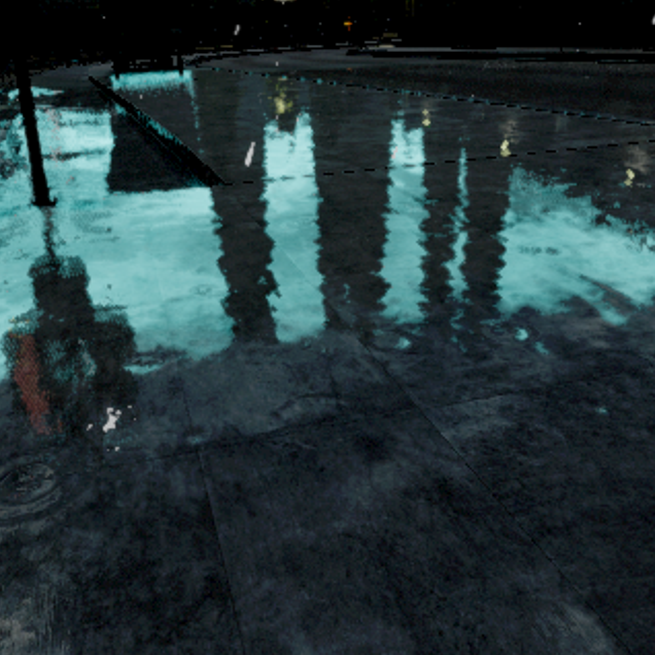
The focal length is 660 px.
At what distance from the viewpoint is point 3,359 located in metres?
2.61

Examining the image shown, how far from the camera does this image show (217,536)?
1.72 metres

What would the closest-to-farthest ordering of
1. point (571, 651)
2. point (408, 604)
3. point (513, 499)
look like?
point (571, 651) → point (408, 604) → point (513, 499)

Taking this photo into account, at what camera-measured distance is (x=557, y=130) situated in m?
7.47

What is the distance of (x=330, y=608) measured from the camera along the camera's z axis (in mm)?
1530

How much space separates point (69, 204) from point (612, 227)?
3879 millimetres

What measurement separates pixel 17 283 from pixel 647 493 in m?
3.00

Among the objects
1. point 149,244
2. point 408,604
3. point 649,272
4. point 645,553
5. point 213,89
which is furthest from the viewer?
point 213,89

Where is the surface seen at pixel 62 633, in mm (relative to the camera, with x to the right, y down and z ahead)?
(-574, 647, 1458)

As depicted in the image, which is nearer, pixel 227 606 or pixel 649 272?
pixel 227 606

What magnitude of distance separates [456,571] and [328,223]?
2965 mm

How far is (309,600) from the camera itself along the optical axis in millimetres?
1549

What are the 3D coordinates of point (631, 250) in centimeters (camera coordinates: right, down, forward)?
(161, -44, 367)

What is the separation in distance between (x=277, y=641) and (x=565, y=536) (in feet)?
2.46

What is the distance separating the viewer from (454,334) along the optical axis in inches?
109

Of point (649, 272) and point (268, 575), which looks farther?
point (649, 272)

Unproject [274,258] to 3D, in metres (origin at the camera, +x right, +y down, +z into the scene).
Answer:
(-0.31, -0.40, 3.68)

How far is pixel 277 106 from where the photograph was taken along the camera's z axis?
36.9 ft

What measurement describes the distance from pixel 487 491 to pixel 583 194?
11.6 feet

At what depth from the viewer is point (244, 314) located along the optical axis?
298 centimetres

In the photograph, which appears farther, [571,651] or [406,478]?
[406,478]

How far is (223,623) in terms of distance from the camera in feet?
4.89

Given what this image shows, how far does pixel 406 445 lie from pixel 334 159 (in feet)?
15.5
